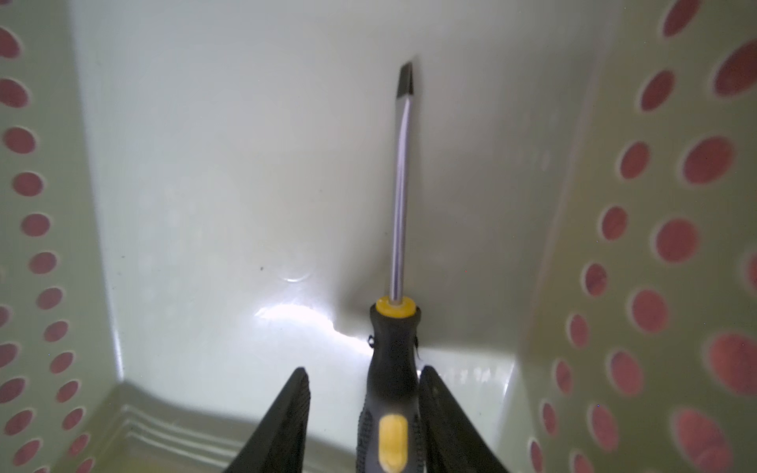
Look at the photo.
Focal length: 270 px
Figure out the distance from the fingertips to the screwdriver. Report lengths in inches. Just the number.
0.7

